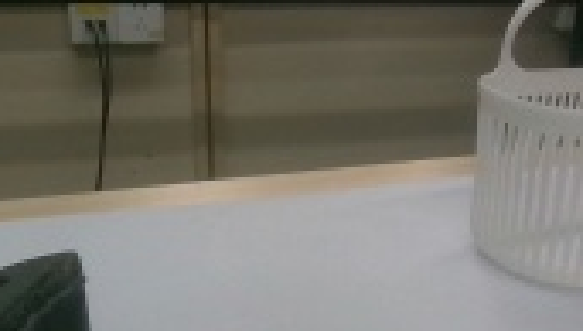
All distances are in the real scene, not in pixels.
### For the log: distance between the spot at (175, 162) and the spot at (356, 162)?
0.42 m

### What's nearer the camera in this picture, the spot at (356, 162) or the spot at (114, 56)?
the spot at (114, 56)

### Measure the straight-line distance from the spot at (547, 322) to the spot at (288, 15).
1.30 m

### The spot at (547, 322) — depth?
0.33 m

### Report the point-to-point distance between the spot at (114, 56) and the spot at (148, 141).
0.18 m

